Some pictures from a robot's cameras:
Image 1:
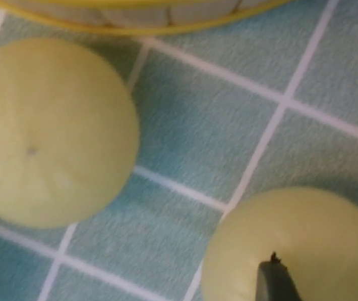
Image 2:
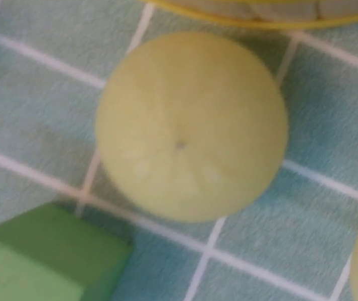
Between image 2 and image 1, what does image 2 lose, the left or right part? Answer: Right.
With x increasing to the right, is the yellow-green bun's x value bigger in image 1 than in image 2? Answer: No.
